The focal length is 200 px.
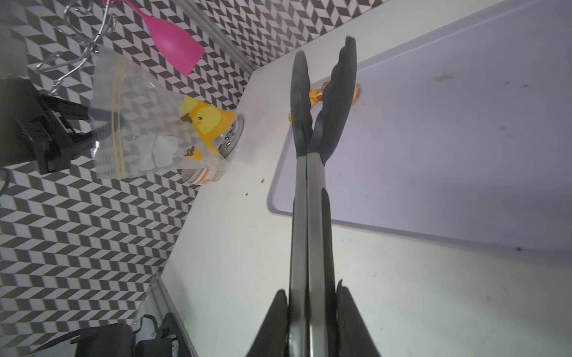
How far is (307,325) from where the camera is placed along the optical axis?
0.221ft

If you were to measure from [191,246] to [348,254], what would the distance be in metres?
0.411

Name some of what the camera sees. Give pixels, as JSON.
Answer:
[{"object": "clear resealable bag", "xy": [139, 129]}, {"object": "cookies", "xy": [316, 94]}]

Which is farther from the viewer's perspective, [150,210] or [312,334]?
[150,210]

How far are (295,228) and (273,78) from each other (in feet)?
1.846

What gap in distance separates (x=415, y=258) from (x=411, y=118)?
0.523 ft

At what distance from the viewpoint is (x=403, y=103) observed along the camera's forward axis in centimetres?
26.7

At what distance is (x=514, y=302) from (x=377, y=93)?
0.863 feet

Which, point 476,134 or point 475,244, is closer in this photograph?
point 475,244

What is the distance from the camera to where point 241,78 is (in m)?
0.775

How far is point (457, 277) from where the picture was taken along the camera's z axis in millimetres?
172

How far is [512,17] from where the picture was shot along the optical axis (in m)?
0.226

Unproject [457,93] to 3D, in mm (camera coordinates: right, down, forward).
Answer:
(187, -97, 231)

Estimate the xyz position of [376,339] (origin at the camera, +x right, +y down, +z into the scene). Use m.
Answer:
(0.078, 0.138, 0.191)

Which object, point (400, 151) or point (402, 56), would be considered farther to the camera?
point (402, 56)

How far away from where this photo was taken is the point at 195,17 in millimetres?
623

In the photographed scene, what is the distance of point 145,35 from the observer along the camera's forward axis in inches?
22.22

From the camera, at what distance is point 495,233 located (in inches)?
6.57
